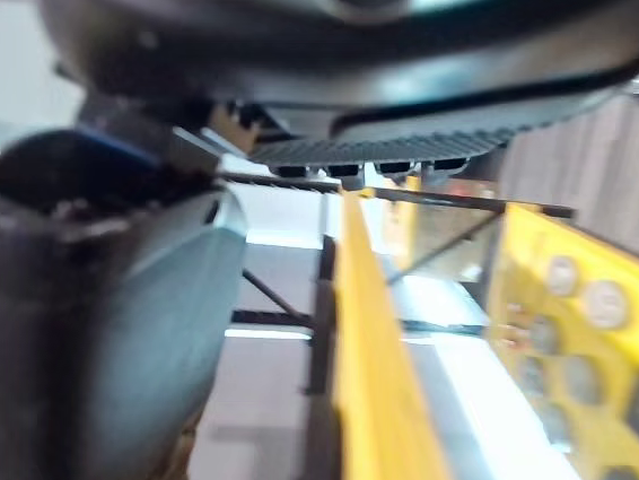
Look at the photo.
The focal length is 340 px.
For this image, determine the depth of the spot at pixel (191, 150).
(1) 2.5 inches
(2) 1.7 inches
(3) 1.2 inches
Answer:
1
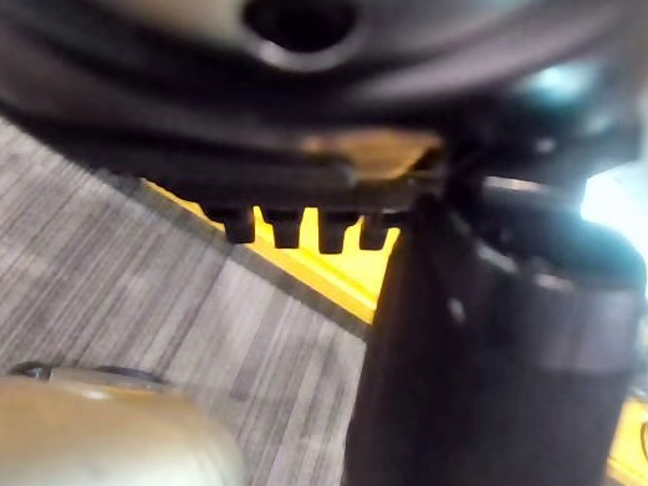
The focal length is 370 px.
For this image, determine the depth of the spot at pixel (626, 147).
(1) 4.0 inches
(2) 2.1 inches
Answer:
2
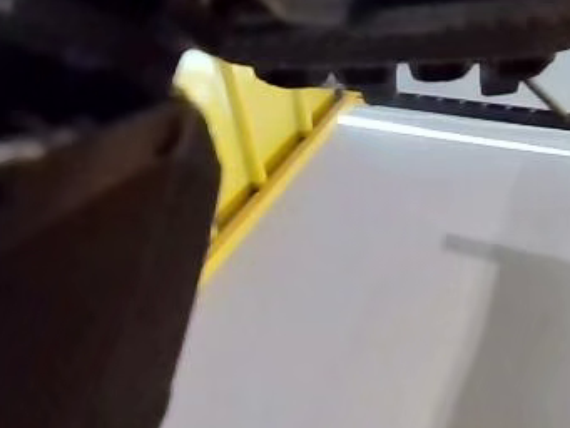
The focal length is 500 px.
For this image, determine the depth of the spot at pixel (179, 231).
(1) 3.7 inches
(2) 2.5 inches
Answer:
2
